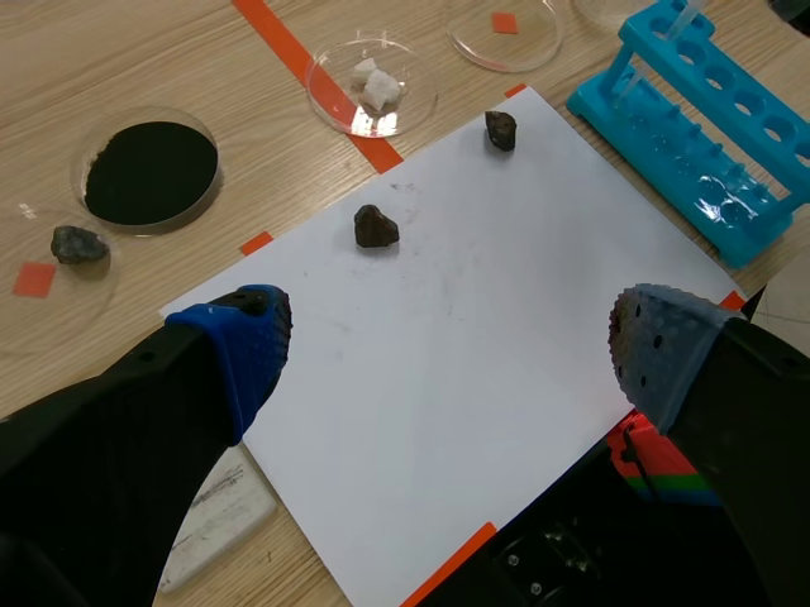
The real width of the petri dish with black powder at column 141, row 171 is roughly 0.092 metres.
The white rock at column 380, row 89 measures 0.024 metres across.
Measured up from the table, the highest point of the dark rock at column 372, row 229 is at 0.021 metres.
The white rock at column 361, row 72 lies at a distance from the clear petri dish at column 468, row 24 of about 0.107 metres.
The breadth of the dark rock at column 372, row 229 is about 0.025 metres.
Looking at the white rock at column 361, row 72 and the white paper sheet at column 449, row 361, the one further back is the white rock.
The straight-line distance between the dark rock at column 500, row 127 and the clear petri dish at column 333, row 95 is 0.119 metres.
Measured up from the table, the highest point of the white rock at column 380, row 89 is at 0.015 metres.
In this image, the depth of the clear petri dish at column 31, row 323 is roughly 0.276 metres.
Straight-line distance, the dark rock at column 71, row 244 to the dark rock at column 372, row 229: 0.168 metres.
